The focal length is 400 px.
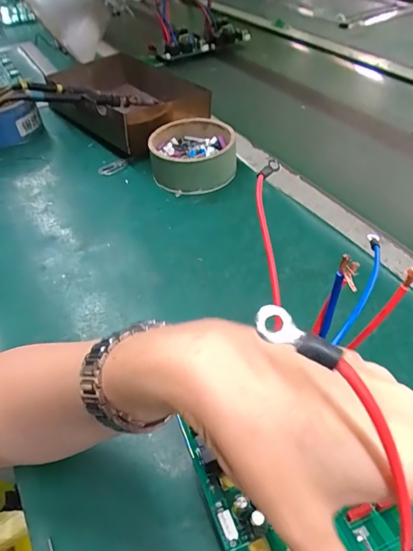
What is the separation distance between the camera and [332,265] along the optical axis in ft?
1.428

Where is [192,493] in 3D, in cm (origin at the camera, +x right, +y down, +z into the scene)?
(-1.0, 15.7, 28.9)

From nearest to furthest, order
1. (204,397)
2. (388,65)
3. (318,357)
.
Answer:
(318,357)
(204,397)
(388,65)

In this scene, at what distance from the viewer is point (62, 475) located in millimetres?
303

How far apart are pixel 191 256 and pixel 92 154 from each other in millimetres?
309

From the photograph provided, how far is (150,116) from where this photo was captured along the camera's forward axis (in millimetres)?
634

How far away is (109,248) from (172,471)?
275 mm

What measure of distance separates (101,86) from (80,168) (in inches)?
10.58

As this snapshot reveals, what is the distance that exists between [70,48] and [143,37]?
225 mm

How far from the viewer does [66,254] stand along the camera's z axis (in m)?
0.482

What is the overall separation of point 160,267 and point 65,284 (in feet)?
0.353

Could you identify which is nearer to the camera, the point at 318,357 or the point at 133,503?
the point at 318,357

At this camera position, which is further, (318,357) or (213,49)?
(213,49)

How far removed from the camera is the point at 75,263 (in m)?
0.467

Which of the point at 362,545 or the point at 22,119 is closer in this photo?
the point at 362,545

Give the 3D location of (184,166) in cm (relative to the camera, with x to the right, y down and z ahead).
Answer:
(-2.8, -14.1, 52.0)

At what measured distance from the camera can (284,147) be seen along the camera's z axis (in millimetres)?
772

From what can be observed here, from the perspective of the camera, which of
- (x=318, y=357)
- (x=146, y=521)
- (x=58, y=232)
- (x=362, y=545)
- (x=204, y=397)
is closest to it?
(x=318, y=357)

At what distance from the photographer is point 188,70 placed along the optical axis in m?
0.941

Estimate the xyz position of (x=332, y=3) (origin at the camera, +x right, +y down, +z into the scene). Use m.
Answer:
(0.456, -0.983, 1.447)

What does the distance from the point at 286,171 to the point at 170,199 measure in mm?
171

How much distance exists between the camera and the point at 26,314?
0.439m

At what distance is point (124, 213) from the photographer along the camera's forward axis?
1.766 ft
